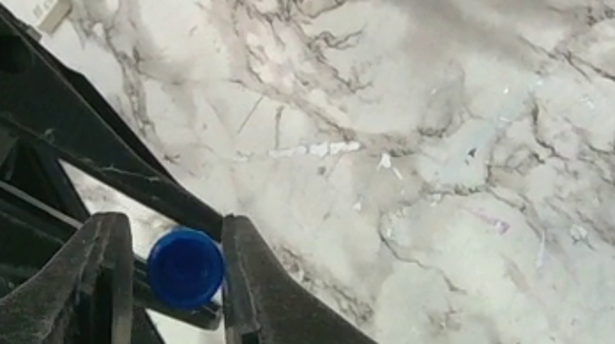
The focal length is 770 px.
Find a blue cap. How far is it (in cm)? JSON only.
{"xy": [184, 265], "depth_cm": 13.0}
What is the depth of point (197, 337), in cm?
45.3
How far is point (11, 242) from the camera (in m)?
0.17
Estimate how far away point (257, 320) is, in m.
0.09
